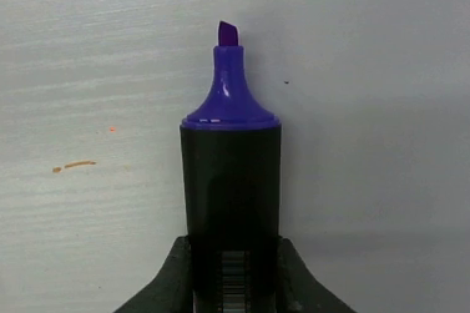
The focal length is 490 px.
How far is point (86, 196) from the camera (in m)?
0.149
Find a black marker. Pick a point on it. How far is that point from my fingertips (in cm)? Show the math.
Where the fingertips would meet: at (237, 254), depth ~ 14.9 cm
Black marker: at (230, 135), depth ~ 12.3 cm
Forward = object depth - fingertip depth = 12.3 - 14.9 = -2.6 cm
Right of the fingertips ~ -0.1 cm
Down from the fingertips ~ -3.3 cm
Straight-line distance = sqrt(forward**2 + right**2 + down**2) = sqrt((-2.6)**2 + (-0.1)**2 + (-3.3)**2) = 4.2 cm
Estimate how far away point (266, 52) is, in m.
0.137
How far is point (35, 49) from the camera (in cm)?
13.7
